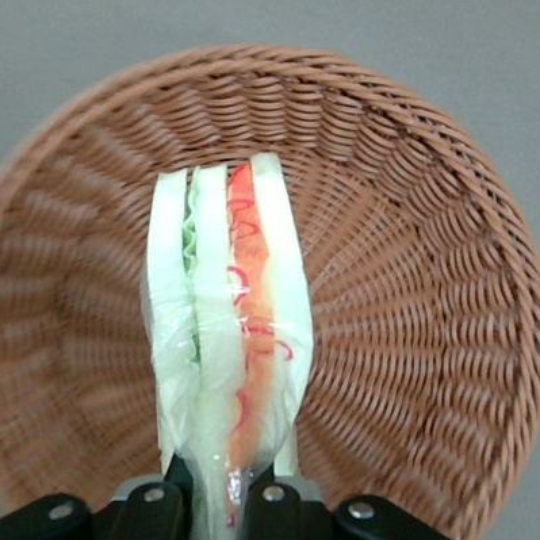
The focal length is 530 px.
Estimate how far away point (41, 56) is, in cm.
29.8
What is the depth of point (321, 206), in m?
0.29
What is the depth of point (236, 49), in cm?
24.3
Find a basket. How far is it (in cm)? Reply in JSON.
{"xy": [413, 294], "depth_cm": 29.3}
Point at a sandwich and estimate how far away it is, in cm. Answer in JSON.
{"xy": [226, 321], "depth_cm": 14.1}
